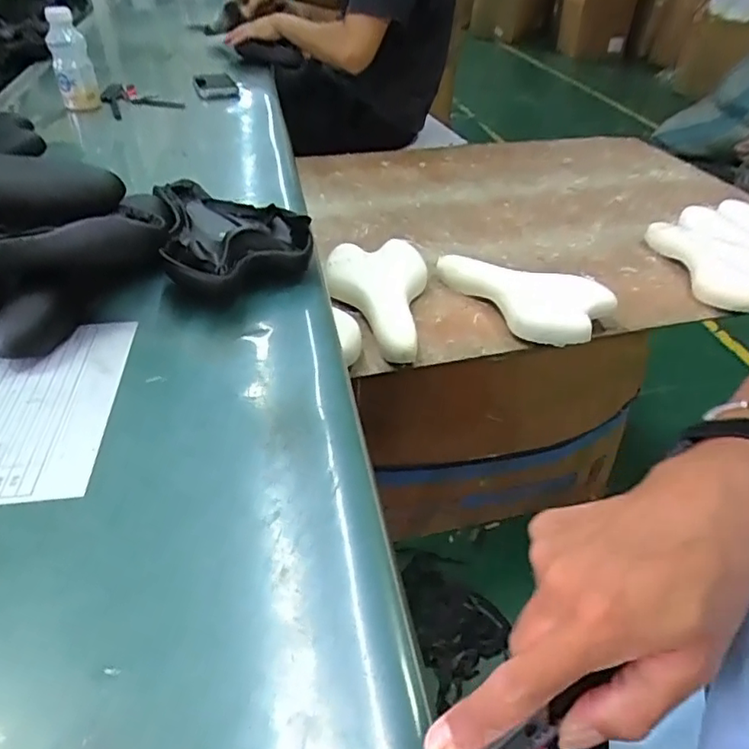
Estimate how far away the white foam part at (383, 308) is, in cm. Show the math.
Endpoints: (393, 238), (393, 363)
Real size ≈ 18.3 cm
Size in the image = 363 - 238 = 125 px
Focal length ≈ 580 px
Distance from the camera = focal length × real size / size in the image = 580 × 18.3 / 125 = 84.9 cm
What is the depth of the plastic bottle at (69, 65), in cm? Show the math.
Endpoints: (54, 6), (86, 111)
Real size ≈ 19.9 cm
Size in the image = √((86 - 54)² + (111 - 6)²) = 110 px
Distance from the camera = focal length × real size / size in the image = 580 × 19.9 / 110 = 104.9 cm
